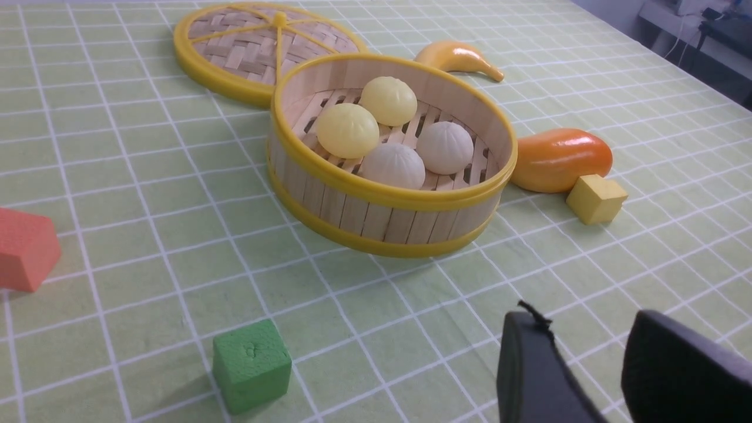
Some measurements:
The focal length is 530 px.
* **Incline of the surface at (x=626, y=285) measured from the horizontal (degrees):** 0 degrees
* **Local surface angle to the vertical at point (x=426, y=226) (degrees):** 2 degrees
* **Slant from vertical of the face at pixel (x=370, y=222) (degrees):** 1 degree
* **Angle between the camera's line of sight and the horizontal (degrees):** 40 degrees
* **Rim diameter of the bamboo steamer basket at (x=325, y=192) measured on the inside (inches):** 8.4 inches
